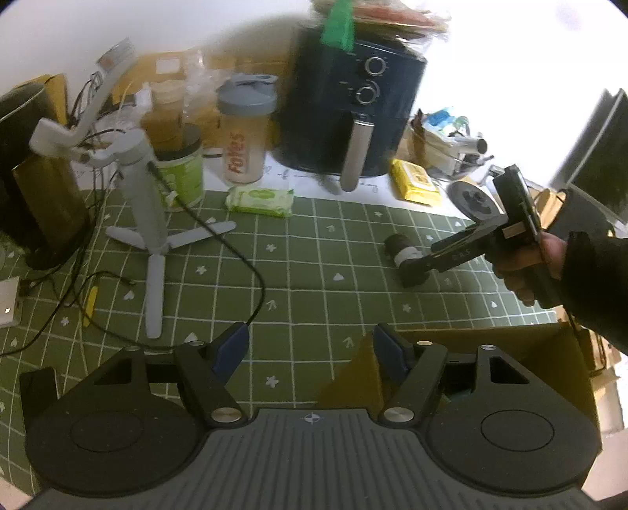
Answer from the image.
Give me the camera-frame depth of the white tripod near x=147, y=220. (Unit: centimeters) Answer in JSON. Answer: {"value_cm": 29.8}
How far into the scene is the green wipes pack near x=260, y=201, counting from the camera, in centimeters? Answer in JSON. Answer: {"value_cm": 45.0}
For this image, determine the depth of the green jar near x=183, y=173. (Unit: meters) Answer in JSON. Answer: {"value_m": 0.383}
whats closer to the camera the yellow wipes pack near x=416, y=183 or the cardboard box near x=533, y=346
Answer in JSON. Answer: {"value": "cardboard box"}
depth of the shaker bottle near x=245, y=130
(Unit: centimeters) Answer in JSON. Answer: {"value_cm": 39.5}
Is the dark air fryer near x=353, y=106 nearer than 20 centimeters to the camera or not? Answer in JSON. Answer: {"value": false}
